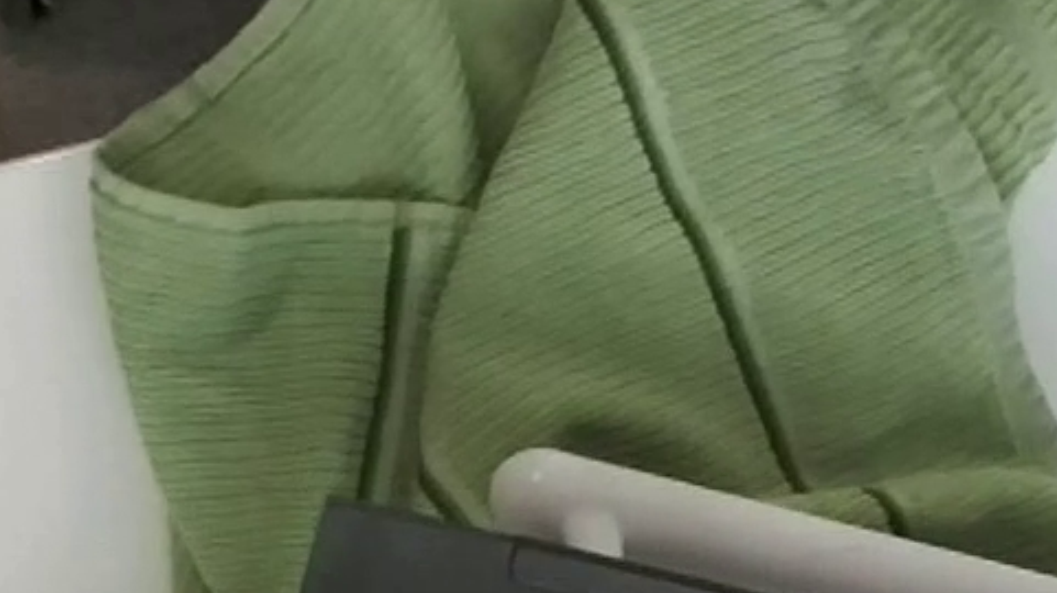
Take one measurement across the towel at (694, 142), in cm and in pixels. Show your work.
True span ≈ 23.4 cm
Endpoints: (98, 159), (1056, 133)
Span in pixels = √((1056 - 98)² + (159 - 133)²) = 958 px
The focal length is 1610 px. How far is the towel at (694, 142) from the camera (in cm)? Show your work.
Depth = focal length × true span / span in pixels = 1610 × 23.4 / 958 = 39.3 cm
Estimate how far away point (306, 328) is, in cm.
38.7
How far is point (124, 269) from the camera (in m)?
0.362
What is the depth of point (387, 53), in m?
0.384
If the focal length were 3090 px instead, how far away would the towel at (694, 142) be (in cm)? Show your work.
Depth = focal length × true span / span in pixels = 3090 × 23.4 / 958 = 75.5 cm
